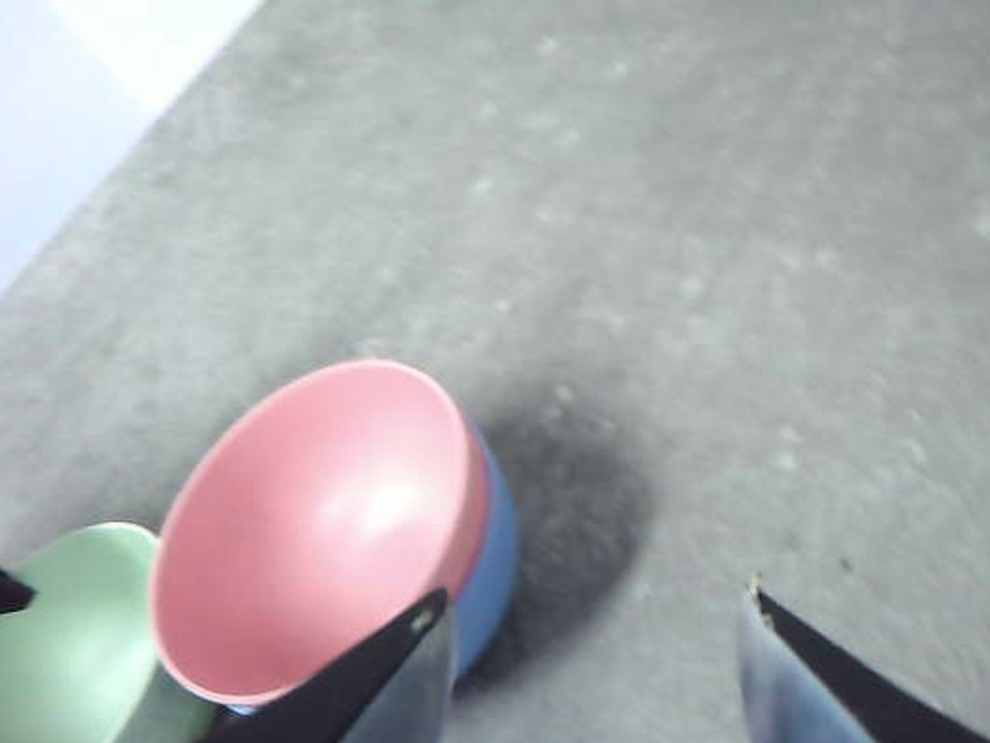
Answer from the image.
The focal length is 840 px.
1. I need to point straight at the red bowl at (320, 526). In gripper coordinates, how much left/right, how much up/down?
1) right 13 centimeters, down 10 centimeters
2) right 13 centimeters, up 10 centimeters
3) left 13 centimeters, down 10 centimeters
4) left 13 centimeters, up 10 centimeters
3
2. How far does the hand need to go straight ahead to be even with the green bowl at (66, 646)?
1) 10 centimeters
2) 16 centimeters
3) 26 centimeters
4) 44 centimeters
3
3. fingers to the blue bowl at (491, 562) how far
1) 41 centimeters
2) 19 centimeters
2
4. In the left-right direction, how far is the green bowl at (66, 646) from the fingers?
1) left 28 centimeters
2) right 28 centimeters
1
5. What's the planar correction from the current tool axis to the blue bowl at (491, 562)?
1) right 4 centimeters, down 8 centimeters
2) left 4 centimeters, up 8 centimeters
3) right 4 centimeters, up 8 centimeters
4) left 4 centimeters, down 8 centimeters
4
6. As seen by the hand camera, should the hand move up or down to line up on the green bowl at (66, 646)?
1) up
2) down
2
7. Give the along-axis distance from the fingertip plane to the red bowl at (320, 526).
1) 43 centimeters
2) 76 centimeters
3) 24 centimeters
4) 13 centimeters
3
